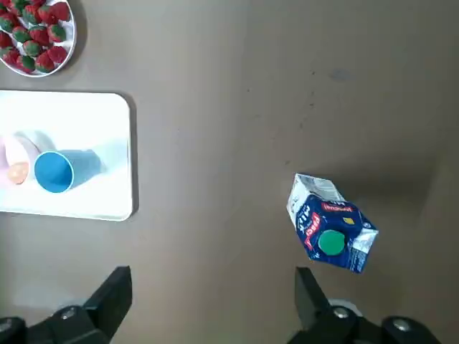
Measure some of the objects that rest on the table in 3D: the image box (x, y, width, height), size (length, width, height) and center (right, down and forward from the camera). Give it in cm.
1. blue milk carton: [287, 173, 91, 100]; [9.6, 8.5, 19.1]; [15.2, 6.7, 45.6] cm

